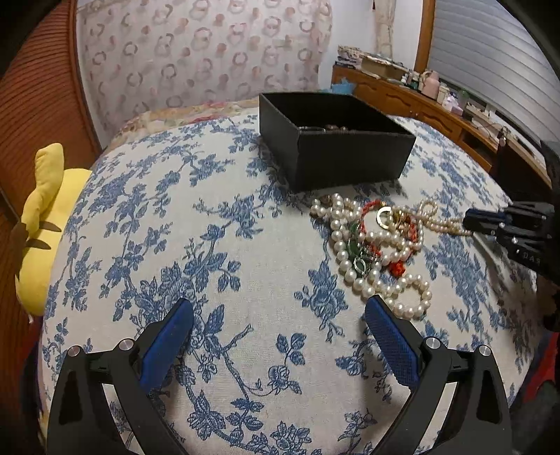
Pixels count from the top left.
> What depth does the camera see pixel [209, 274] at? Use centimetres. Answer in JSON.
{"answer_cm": 13.1}
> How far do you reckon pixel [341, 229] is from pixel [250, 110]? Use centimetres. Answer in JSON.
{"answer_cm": 116.2}
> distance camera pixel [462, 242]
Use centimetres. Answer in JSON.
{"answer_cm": 15.6}
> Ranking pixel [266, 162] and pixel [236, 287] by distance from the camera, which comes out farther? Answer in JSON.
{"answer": "pixel [266, 162]"}
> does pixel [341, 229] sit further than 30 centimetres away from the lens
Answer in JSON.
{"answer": false}
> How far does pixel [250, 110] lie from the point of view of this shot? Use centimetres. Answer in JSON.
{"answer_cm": 104.9}
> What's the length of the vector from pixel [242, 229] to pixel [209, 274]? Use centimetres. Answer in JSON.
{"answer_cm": 4.2}
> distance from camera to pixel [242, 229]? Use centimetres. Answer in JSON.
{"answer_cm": 15.4}
